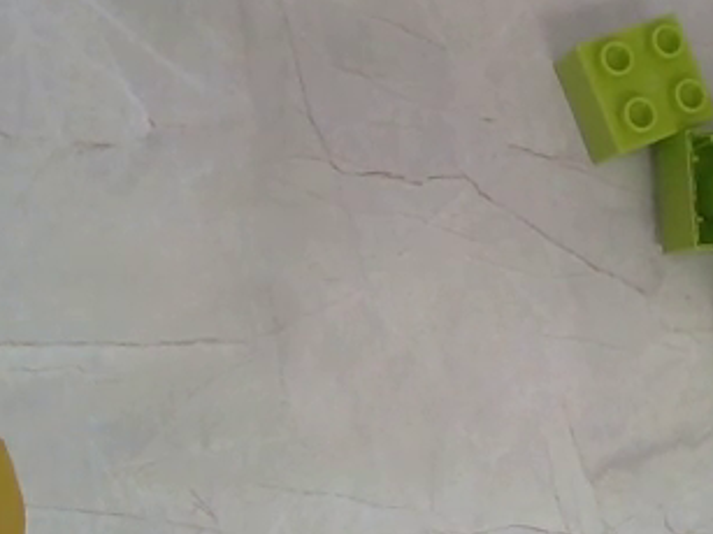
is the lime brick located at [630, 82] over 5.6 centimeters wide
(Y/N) N
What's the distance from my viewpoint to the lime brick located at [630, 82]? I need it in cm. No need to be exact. 24 centimeters
